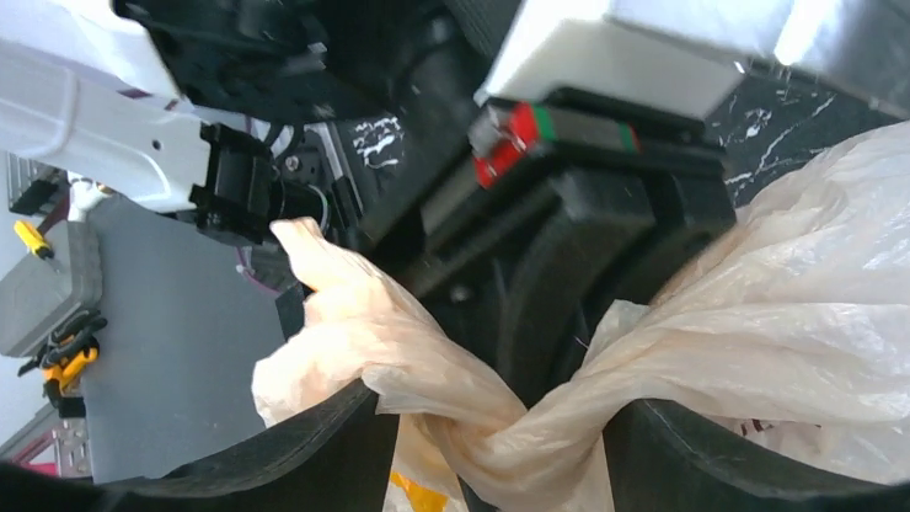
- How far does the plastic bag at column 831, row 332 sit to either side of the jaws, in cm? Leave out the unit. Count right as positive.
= 7
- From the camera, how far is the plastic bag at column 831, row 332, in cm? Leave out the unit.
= 11
